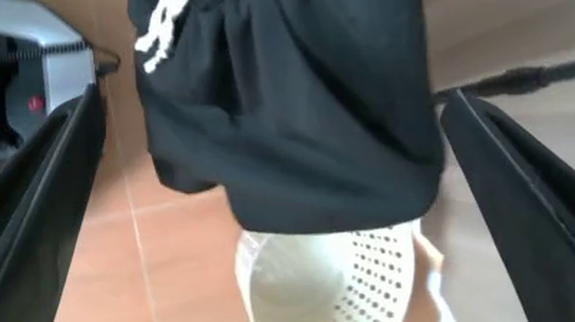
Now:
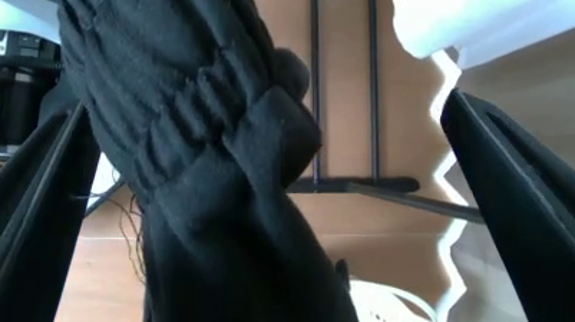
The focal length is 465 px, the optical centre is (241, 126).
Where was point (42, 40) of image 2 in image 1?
out of view
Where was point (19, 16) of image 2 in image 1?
out of view
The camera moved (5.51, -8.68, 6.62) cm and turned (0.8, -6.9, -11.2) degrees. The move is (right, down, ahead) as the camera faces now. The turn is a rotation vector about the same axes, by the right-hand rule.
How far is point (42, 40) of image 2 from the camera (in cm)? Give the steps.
Same point in image 1: out of view, so can't triangulate
Depth by eye ≈ 97.0 cm
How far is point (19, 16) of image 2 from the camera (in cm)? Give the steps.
Same point in image 1: out of view, so can't triangulate
Depth by eye ≈ 93.9 cm
